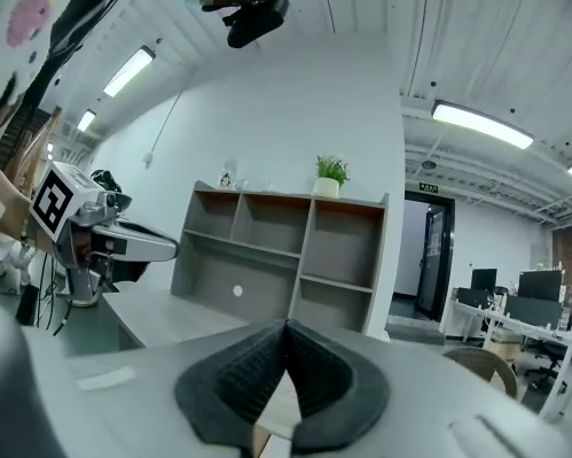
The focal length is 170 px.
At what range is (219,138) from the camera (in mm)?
1027

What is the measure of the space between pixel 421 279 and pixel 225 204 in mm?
3805

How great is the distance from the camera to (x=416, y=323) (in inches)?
91.52

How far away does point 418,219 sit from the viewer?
309.8 cm

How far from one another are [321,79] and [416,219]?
343.2 centimetres

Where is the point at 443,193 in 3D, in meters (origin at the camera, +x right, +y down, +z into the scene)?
(2.848, -0.661, 2.483)

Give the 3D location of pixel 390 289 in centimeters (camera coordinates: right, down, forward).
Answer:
(39.7, 23.0, 57.9)

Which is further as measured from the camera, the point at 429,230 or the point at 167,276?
the point at 429,230

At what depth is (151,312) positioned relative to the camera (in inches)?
20.66

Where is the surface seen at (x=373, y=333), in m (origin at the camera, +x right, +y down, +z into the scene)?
(0.335, 0.399, 0.562)

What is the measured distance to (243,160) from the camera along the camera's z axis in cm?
91.7

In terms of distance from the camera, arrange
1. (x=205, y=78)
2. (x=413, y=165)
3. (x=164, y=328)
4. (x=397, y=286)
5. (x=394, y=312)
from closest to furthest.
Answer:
(x=164, y=328), (x=205, y=78), (x=413, y=165), (x=394, y=312), (x=397, y=286)

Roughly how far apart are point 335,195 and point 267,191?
280mm

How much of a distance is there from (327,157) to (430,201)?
3.214 m

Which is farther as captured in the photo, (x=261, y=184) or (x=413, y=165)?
(x=413, y=165)

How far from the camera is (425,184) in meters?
2.436

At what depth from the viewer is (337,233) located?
27.01 inches

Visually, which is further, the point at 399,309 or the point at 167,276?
the point at 399,309

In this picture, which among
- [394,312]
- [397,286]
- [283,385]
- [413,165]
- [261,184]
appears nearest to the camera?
[283,385]

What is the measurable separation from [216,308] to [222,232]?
382 mm

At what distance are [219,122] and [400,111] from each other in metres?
1.126

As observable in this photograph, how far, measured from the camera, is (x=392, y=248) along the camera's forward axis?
0.608 m

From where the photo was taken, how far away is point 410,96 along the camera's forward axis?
1378 mm
